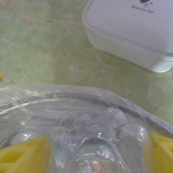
(1) What's the distance from my viewpoint to the point at <70, 20>? Answer in a sentence.
Solution: The depth is 45.1 centimetres.
(2) What's the depth of the point at <0, 8> in this frame? Tell me briefly.
Solution: 51.8 centimetres.
(3) Distance of the point at <0, 39> from the lens? Answer in a sentence.
Solution: The depth is 49.1 centimetres.
(4) I'd like the distance from the camera to the point at <123, 48>. Answer in a sentence.
Solution: It's about 32.6 centimetres away.
(5) Which is the far one, the point at <36, 152> or the point at <155, 118>? Answer in a sentence.
Solution: The more distant is the point at <155, 118>.
(6) What's the distance from my viewpoint to the point at <157, 95>? Tell me briefly.
Solution: Depth: 35.5 centimetres.
(7) Estimate how far the point at <0, 39> lies from the point at <36, 152> in the physical scene. Tell me briefly.
Solution: Approximately 53.2 centimetres.
